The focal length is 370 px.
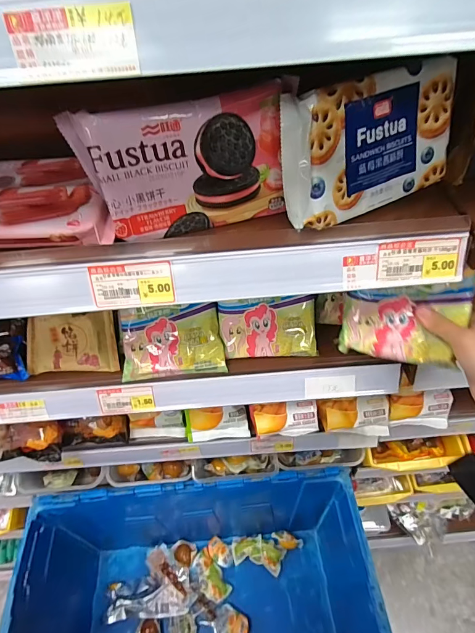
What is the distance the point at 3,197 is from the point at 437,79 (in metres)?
0.382

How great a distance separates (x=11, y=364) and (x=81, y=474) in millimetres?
392

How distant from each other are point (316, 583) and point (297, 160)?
2.869ft

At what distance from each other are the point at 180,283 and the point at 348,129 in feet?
0.594

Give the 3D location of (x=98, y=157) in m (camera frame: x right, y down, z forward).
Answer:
(-0.104, -0.119, 0.277)

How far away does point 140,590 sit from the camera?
79.6 centimetres

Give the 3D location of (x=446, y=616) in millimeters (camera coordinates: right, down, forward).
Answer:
(618, 886, 1097)

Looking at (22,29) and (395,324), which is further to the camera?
(395,324)

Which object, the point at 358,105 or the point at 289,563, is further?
the point at 289,563

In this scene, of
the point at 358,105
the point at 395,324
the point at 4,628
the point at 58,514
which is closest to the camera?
the point at 358,105

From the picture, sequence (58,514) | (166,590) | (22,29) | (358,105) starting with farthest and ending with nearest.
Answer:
(166,590)
(58,514)
(358,105)
(22,29)

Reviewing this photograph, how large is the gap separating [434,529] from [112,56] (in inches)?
52.34

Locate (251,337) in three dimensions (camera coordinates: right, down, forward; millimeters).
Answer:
(18, 26, 467)

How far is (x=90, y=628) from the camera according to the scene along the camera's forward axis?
30.22 inches

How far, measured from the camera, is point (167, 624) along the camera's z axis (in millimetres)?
751

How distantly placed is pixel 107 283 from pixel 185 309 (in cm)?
15.3

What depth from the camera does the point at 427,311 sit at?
38.6 centimetres

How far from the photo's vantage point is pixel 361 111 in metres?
0.283

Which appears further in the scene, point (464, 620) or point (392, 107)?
point (464, 620)

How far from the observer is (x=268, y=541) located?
0.834m

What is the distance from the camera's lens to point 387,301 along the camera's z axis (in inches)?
15.79

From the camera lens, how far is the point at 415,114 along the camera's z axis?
31.0 centimetres

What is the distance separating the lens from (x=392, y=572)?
3.823 feet
